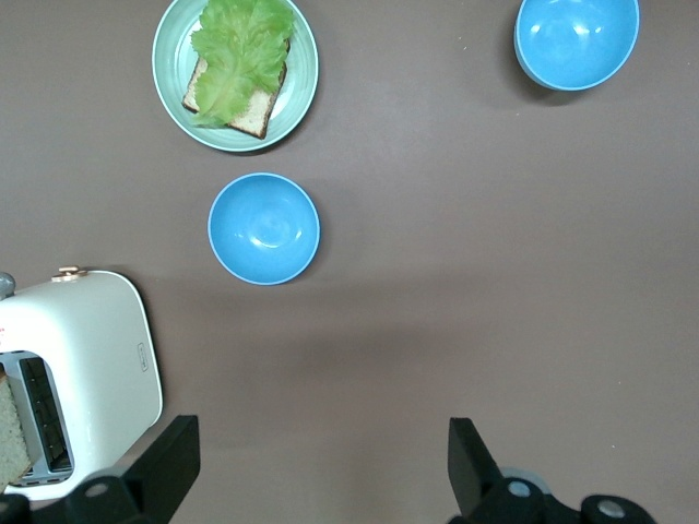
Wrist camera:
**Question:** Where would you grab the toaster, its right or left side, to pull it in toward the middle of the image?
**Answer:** right

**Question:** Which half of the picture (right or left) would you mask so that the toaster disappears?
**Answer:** left

